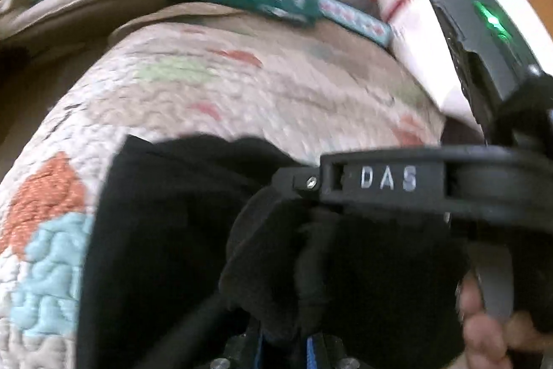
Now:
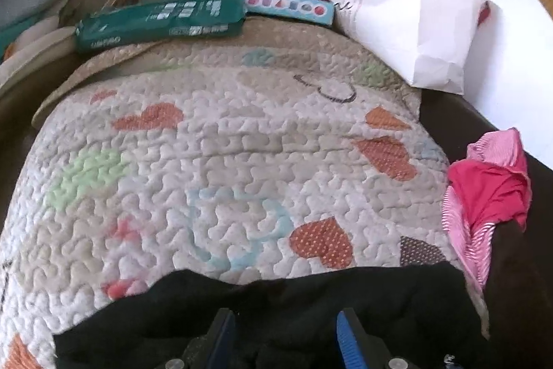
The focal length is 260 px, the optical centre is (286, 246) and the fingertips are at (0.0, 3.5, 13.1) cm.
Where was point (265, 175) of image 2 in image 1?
[322, 121]
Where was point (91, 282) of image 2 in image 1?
[170, 127]
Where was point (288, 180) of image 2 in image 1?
[338, 131]
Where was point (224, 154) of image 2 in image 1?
[293, 97]
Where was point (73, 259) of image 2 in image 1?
[155, 110]
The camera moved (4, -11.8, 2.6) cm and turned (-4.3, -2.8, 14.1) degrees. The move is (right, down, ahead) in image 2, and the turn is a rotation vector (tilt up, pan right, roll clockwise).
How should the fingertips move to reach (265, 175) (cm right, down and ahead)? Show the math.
In image 1: (322, 121)
Lens distortion: too large to triangulate
Estimated depth ≈ 26.9 cm
Right of the camera ≈ -2.2 cm
Down from the camera ≈ -7.6 cm
Offset = (right, down, depth) - fingertips = (-2.2, -7.6, 26.9) - (0.0, 3.5, 13.1) = (-2.2, -11.1, 13.8) cm
Between the fingers? no
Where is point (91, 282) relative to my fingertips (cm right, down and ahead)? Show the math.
In image 1: (170, 127)
Lens distortion: too large to triangulate
Estimated depth ≈ 16.4 cm
Right of the camera ≈ -15.6 cm
Down from the camera ≈ 2.9 cm
Offset = (right, down, depth) - fingertips = (-15.6, 2.9, 16.4) - (0.0, 3.5, 13.1) = (-15.6, -0.6, 3.3) cm
Between the fingers? no
